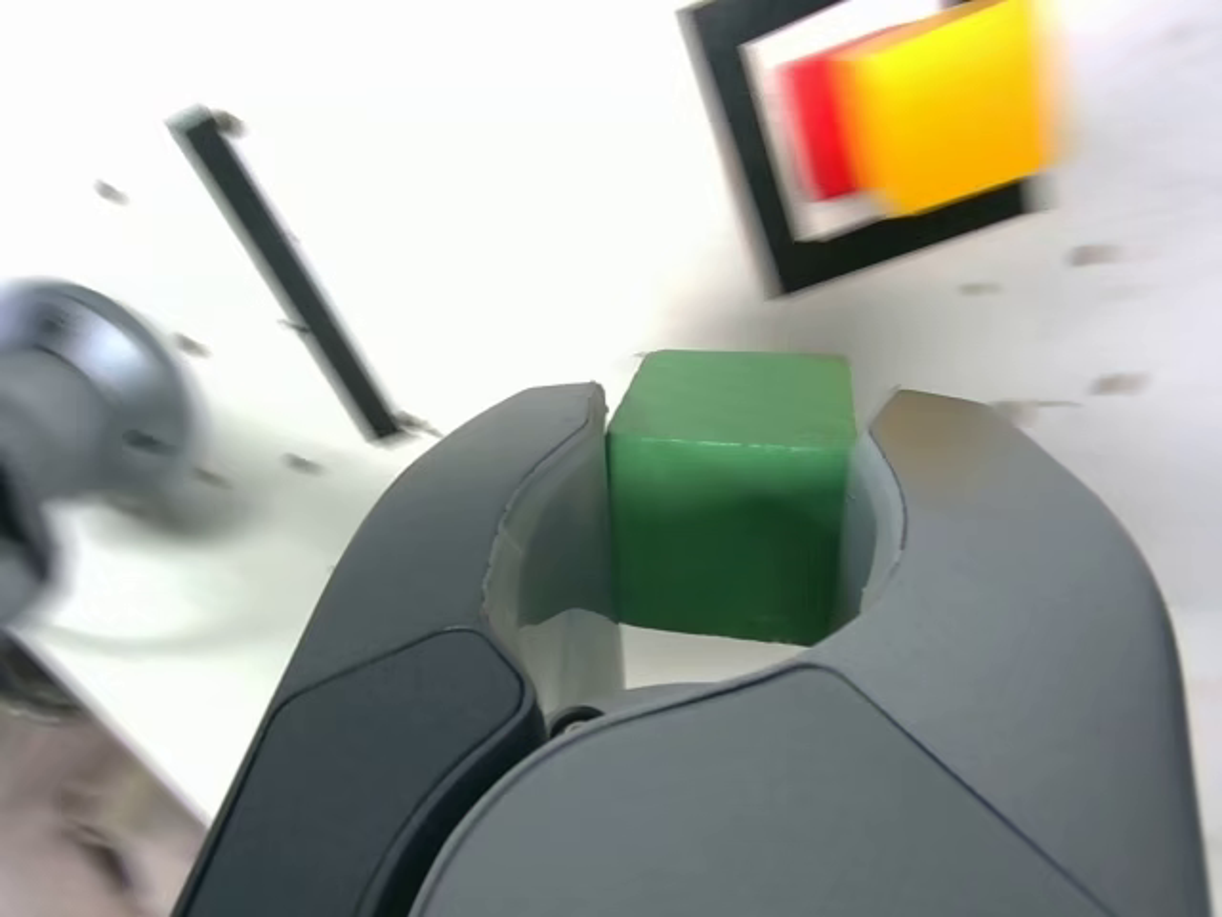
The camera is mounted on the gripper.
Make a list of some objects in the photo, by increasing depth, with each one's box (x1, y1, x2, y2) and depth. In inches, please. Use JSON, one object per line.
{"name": "yellow cube", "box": [834, 0, 1050, 216], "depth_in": 7.0}
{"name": "red cube", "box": [779, 29, 892, 201], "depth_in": 8.7}
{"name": "black square frame", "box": [680, 0, 1033, 294], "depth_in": 9.7}
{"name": "black strip", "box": [168, 107, 401, 439], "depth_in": 11.1}

